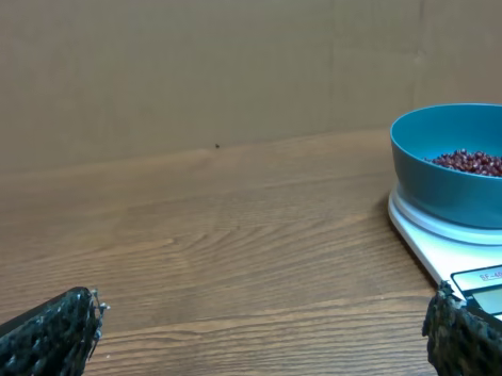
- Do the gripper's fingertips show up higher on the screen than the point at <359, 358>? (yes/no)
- Yes
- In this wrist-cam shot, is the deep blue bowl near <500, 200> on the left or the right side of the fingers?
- Right
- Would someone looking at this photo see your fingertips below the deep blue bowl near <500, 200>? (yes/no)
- Yes
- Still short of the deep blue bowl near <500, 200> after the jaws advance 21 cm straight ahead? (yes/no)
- No
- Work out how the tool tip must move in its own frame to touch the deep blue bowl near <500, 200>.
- Right: 18.4 cm, down: 5.6 cm and forward: 16.5 cm
